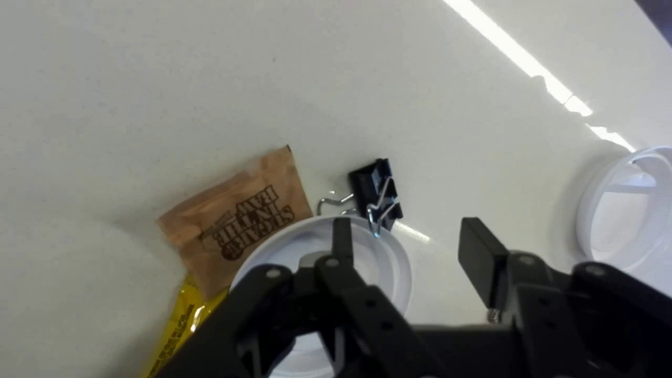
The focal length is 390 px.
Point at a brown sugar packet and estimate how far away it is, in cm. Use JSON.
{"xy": [237, 220], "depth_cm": 16.3}
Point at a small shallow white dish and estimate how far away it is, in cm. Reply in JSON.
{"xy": [401, 270], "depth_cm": 19.6}
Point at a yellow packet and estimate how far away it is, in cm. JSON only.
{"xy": [181, 320], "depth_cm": 16.6}
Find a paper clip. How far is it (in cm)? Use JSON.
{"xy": [373, 184], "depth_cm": 18.4}
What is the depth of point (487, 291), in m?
0.138
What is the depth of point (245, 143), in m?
0.165
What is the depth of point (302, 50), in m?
0.164
